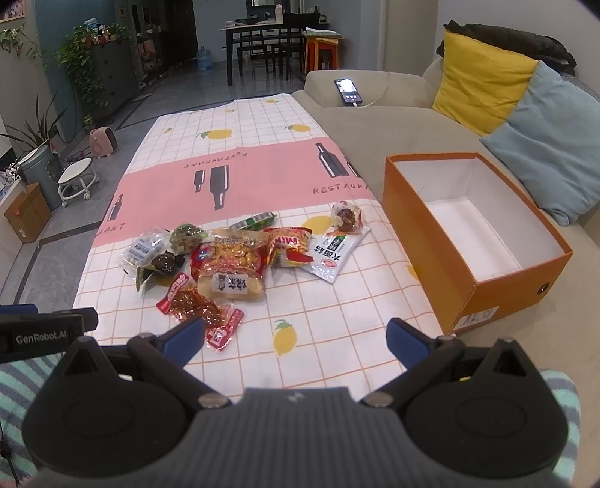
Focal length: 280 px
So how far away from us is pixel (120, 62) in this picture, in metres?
2.394 metres.
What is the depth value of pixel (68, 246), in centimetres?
106.6 centimetres.
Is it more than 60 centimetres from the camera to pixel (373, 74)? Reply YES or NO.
YES.
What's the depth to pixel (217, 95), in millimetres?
2555 millimetres.
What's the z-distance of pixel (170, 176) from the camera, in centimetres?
63.9 centimetres.
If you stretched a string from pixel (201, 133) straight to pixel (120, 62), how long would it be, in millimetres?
3191 millimetres.
